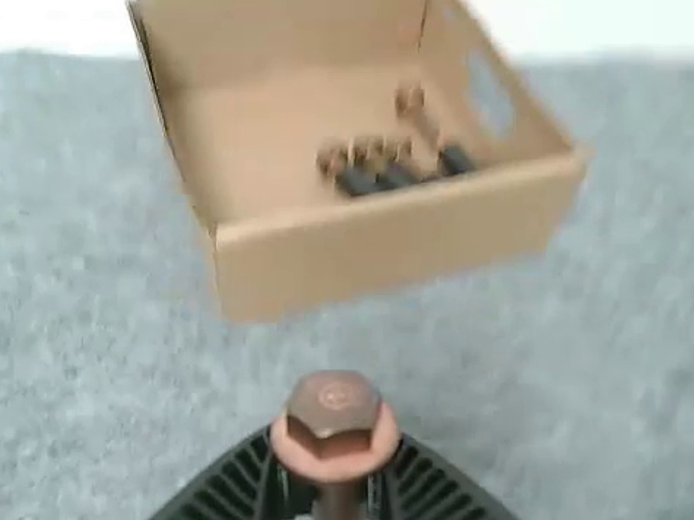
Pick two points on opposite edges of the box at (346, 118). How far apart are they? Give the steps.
True size: about 19.9 cm
Edge pixels: (176, 164), (515, 73)
Size in the image = sqrt((515 - 176)^2 + (164 - 73)^2) = 351 px
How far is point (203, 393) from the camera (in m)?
0.305
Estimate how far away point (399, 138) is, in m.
0.416
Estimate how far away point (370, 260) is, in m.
0.323
